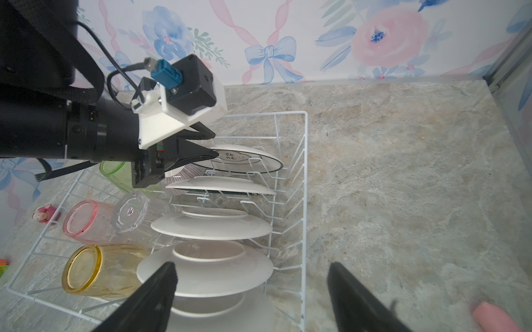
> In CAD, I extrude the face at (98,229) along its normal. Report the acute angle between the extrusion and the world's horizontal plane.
36°
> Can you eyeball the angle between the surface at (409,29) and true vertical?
0°
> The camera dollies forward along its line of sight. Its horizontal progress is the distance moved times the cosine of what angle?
57°
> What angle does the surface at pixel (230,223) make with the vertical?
39°
